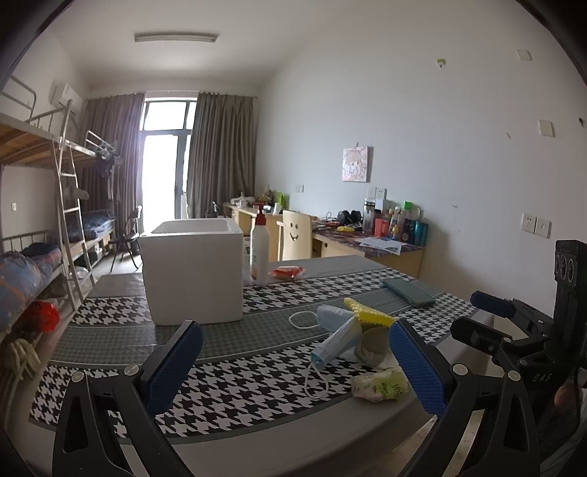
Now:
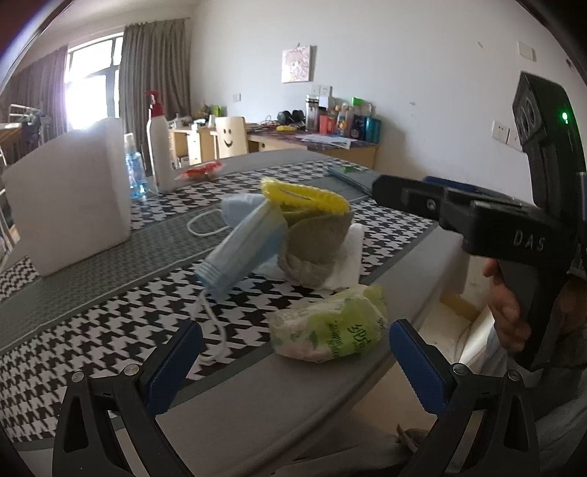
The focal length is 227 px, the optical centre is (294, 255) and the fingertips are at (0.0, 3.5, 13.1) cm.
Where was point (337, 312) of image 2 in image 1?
[387, 377]
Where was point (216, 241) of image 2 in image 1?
[312, 334]
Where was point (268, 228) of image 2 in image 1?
[353, 333]
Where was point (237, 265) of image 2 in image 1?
[335, 351]
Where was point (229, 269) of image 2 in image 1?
[331, 353]
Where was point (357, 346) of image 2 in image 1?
[395, 394]
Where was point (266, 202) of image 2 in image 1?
[355, 318]
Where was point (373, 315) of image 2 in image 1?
[406, 379]
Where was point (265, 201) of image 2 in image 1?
[355, 318]
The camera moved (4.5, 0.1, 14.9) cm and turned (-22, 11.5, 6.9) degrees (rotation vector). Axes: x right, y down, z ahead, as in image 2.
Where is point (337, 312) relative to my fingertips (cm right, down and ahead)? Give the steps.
Match in image 1: (387, 377)
Lens distortion: too large to triangulate
Depth: about 13.6 cm
Right of the camera = (x - centre x) * depth / focal length = (337 - 294) * 13.6 / 227 = 2.6 cm
Down from the camera = (y - centre y) * depth / focal length = (312 - 255) * 13.6 / 227 = 3.4 cm
From the fingertips = (right, down, depth) - fingertips = (2.6, 3.4, 13.6) - (0.0, 3.5, 13.1) = (2.6, -0.1, 0.5) cm
Would the fingertips close on that exact spot? maybe
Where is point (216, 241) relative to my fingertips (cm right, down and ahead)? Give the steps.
Match in image 1: (312, 334)
Lens distortion: too large to triangulate
Depth: about 23.8 cm
Right of the camera: about -8.6 cm
Down from the camera: about -1.5 cm
From the fingertips = (right, down, depth) - fingertips = (-8.6, -1.5, 23.8) - (0.0, 3.5, 13.1) = (-8.6, -5.0, 10.7) cm
Would the fingertips close on that exact spot? no
